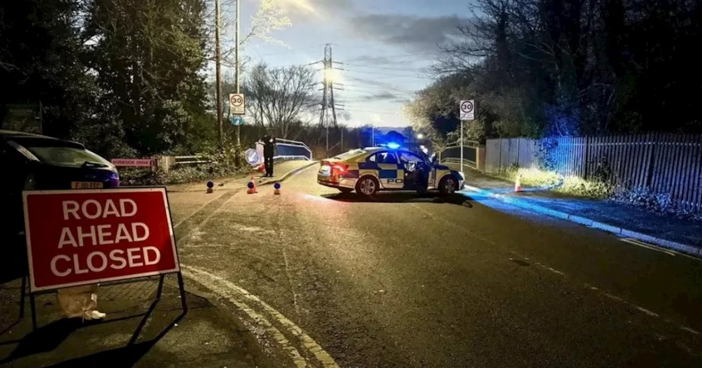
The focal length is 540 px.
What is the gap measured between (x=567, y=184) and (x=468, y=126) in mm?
16579

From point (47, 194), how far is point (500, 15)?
2210 cm

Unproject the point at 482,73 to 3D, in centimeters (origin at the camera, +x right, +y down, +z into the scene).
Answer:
(669, -566, 2744)

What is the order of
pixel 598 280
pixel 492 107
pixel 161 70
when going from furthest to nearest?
pixel 492 107, pixel 161 70, pixel 598 280

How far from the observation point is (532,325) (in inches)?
201

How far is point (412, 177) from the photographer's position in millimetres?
14930

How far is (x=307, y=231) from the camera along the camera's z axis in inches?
376

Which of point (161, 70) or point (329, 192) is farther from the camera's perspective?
point (161, 70)

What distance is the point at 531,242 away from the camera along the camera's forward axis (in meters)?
9.04

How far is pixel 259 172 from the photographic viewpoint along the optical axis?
2245 centimetres

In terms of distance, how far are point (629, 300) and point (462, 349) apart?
2.59 metres

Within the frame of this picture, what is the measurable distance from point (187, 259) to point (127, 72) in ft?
59.2

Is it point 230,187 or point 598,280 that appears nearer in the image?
point 598,280

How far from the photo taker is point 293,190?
53.4 feet

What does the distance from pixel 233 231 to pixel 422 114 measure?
111 ft

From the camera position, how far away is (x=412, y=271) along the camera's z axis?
698 centimetres

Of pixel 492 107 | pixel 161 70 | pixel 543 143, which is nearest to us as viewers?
pixel 543 143

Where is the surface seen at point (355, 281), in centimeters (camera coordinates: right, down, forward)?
(5, 117, 646)

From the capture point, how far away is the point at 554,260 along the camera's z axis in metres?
7.75

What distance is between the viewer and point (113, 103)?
21.9 metres

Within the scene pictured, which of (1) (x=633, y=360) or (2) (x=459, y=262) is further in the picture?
(2) (x=459, y=262)

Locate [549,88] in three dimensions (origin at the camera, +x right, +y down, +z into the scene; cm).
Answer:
(801, -387, 2178)

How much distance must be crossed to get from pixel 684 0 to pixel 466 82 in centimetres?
1664
